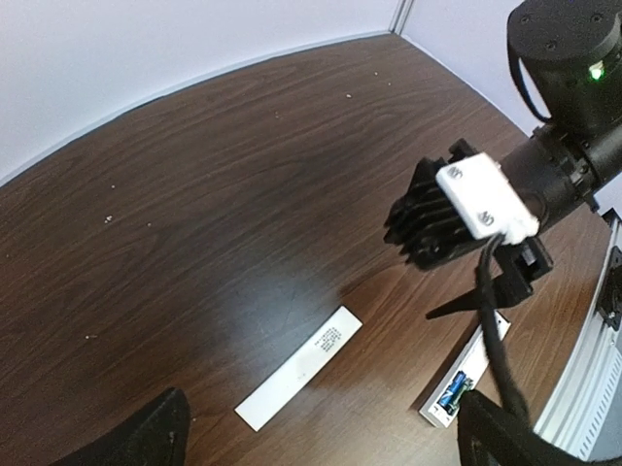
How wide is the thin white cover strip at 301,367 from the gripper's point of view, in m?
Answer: about 0.029 m
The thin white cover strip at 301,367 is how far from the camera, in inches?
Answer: about 11.8 in
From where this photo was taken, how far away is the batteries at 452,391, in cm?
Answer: about 29.0 cm
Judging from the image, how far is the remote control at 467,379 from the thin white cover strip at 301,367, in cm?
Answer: about 17.5 cm
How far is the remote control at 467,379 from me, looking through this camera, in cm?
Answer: about 30.0 cm
